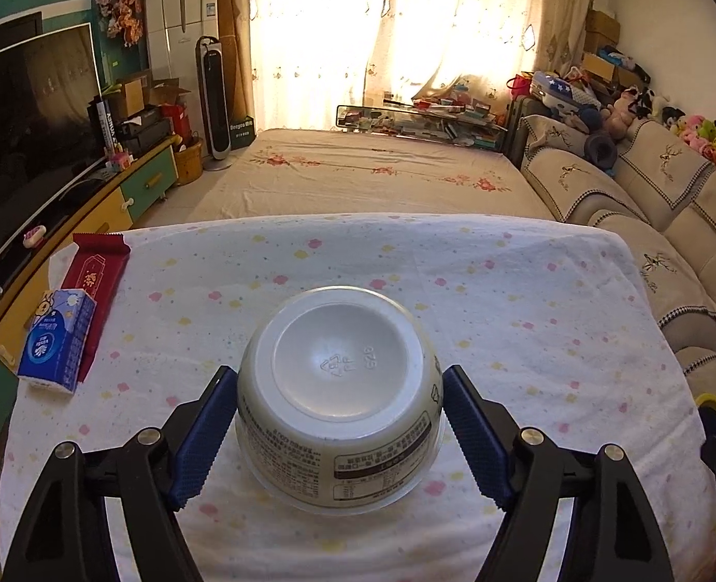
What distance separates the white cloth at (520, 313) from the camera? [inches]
About 8.9 in
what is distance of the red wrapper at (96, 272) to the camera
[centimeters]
About 19.8 cm
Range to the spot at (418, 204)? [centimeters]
About 138.2 cm
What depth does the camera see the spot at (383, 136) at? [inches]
About 80.5 in
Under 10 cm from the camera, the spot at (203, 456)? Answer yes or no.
Yes
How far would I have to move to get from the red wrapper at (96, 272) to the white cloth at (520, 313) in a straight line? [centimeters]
About 34.4 cm
